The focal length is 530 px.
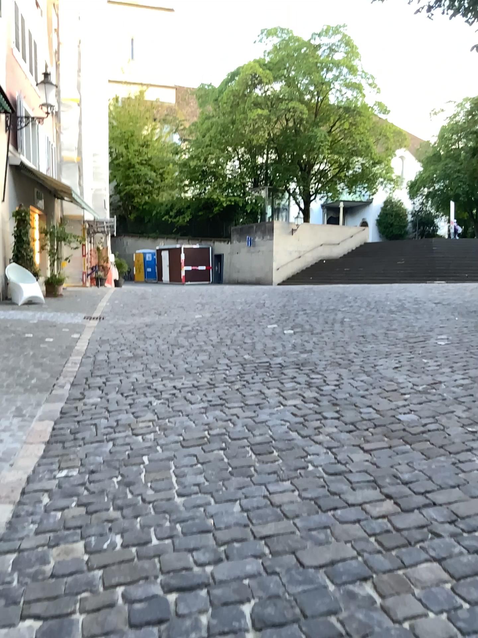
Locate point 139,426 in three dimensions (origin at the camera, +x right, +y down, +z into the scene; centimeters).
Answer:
(-73, 84, 391)

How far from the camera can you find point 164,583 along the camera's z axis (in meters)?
2.08

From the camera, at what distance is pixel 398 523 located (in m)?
2.47

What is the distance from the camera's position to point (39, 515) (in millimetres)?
2607

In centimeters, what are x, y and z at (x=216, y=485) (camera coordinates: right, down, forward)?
(-12, 95, 291)

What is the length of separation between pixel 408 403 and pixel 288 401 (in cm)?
95

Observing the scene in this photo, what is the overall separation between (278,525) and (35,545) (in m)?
1.09

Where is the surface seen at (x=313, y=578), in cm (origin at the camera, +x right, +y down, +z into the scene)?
(30, 105, 209)

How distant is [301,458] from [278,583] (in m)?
1.20

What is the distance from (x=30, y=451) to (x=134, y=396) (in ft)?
4.31

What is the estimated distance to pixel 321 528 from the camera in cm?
244

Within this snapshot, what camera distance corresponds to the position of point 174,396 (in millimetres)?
4672

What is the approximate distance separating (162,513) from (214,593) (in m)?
0.69

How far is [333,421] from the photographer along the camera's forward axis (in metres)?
3.90

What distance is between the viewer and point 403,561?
2.19m

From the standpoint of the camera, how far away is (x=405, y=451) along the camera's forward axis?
3.30 m

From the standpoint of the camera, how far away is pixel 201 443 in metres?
3.54
